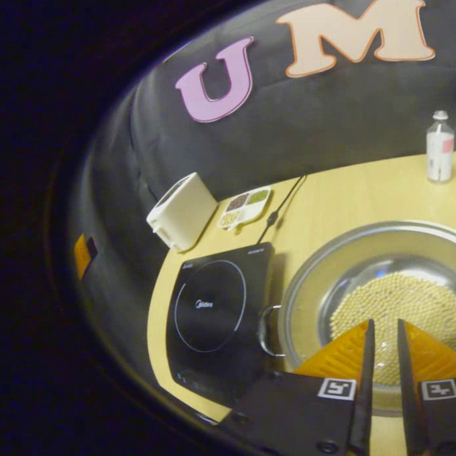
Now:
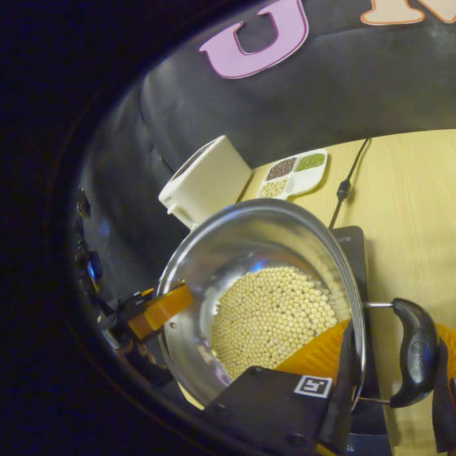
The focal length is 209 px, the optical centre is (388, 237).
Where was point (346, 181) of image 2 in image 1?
[275, 212]
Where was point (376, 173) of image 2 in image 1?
[301, 203]
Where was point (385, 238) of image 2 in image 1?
[294, 252]
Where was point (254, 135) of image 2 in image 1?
[219, 172]
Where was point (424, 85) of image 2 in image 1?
[343, 125]
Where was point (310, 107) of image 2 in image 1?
[258, 151]
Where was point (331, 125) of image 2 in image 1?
[275, 165]
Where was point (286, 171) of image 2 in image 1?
[240, 204]
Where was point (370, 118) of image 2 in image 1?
[304, 158]
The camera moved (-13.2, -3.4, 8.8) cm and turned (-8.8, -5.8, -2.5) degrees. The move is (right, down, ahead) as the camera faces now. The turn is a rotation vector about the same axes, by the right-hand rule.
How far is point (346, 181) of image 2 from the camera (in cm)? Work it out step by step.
In image 1: (275, 212)
Lens distortion: too large to triangulate
Estimated depth ≈ 33.0 cm
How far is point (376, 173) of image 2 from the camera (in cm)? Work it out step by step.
In image 1: (301, 203)
Lens distortion: too large to triangulate
Estimated depth ≈ 37.6 cm
